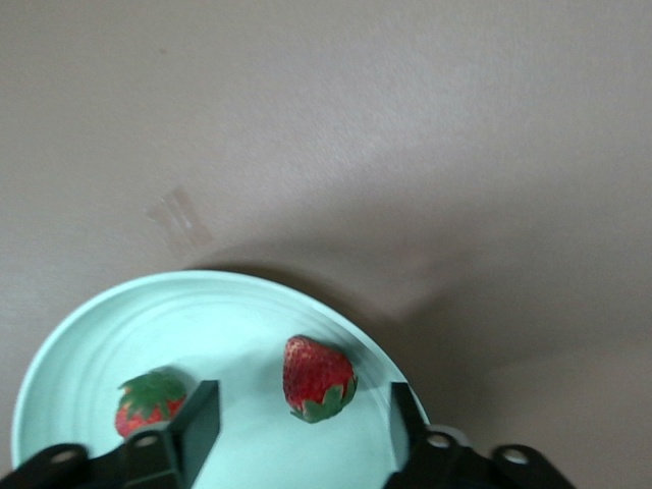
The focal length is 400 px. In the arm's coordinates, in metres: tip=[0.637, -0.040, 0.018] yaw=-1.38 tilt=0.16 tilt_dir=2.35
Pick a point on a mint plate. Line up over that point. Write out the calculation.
Mint plate: at (93, 326)
Spot straight below the gripper: (304, 398)
Gap right in the image ~ -0.100 m
Gap up in the image ~ 0.026 m
Image right, in the arm's axes = (cos(yaw), sin(yaw)) = (cos(-1.38), sin(-1.38)) = (0.190, -0.982)
Image up, in the arm's axes = (-sin(yaw), cos(yaw)) = (0.982, 0.190)
Move = gap right * image right + gap up * image up = -0.100 * (0.190, -0.982) + 0.026 * (0.982, 0.190) = (0.007, 0.103) m
Goal = tip + move = (0.637, -0.040) + (0.007, 0.103) = (0.644, 0.063) m
Distance to move = sqrt(0.007**2 + 0.103**2) = 0.103 m
Lined up before the move (within 0.02 m)? 0.103 >= 0.02, so no
